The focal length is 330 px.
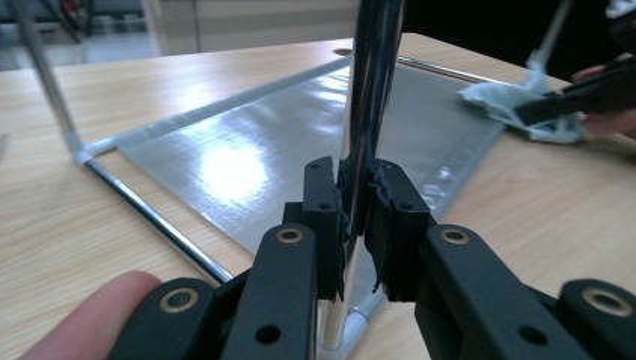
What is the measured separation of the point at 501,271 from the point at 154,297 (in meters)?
0.065

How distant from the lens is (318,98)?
1.340 ft

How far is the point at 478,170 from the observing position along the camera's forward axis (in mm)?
297

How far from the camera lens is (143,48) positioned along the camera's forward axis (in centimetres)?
262.2

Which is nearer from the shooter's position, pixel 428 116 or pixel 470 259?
pixel 470 259

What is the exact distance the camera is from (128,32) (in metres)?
3.046

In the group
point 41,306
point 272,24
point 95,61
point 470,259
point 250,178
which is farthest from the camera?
point 95,61

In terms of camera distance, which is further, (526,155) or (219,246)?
(526,155)

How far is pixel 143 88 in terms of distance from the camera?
1.336ft

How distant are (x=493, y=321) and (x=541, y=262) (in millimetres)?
204

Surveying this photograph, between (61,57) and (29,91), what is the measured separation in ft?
8.528

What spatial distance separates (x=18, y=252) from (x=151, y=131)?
15.5 centimetres

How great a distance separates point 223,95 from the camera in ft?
1.316

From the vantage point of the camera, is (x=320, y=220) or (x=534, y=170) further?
(x=534, y=170)

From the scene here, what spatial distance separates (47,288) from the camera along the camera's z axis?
0.178m

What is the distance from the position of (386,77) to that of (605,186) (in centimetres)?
31.7

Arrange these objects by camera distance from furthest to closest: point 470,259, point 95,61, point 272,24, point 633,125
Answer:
point 95,61, point 272,24, point 633,125, point 470,259

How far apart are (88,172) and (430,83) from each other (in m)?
0.433

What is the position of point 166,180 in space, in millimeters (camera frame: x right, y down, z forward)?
(-121, 0, 261)

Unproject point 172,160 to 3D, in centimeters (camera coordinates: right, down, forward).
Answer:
(-12.7, -1.7, 28.4)

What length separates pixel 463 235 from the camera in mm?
75

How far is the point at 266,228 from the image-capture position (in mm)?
225

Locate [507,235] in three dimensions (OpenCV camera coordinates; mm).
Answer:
(134, 40, 231)
